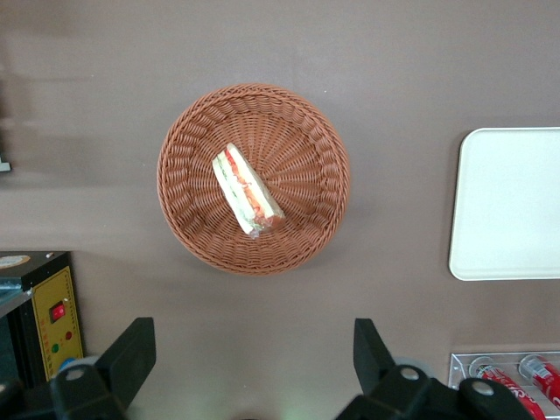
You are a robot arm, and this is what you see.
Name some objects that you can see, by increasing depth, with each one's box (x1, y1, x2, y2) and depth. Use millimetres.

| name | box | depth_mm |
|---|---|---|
| wrapped sandwich | [213, 144, 284, 238] | 457 |
| black and yellow machine | [0, 251, 83, 388] | 504 |
| brown wicker basket | [158, 84, 349, 275] | 550 |
| white tray | [449, 128, 560, 281] | 592 |

